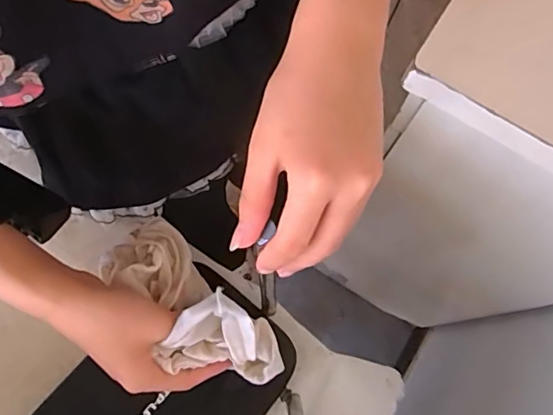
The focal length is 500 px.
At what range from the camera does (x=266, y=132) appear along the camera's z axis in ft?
0.810

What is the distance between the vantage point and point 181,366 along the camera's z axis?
0.349 m

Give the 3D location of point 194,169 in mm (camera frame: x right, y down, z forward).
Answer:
(-72, -34, 436)

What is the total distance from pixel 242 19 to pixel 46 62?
13.6 centimetres

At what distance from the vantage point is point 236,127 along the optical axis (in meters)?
0.403

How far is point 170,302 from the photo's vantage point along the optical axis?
0.350m

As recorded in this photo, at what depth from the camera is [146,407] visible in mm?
392

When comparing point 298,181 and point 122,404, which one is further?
point 122,404

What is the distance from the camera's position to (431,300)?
91.0 centimetres

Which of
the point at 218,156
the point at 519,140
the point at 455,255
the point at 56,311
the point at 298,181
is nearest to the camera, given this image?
the point at 298,181

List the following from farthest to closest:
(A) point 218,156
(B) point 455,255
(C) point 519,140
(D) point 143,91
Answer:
1. (B) point 455,255
2. (A) point 218,156
3. (C) point 519,140
4. (D) point 143,91

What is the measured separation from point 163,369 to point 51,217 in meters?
0.134

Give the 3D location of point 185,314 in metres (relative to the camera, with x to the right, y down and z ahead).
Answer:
(-0.061, 0.071, 0.330)

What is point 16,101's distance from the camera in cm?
26.2

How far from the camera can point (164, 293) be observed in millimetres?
347

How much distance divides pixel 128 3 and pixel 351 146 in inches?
4.95

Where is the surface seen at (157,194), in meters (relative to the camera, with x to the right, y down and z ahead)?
(-0.107, -0.012, 0.446)

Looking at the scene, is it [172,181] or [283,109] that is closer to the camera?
[283,109]

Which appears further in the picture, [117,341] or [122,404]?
[122,404]

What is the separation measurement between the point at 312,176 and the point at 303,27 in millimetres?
79

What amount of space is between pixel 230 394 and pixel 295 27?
288mm

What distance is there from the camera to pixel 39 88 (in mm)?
259

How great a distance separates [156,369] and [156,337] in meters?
0.029
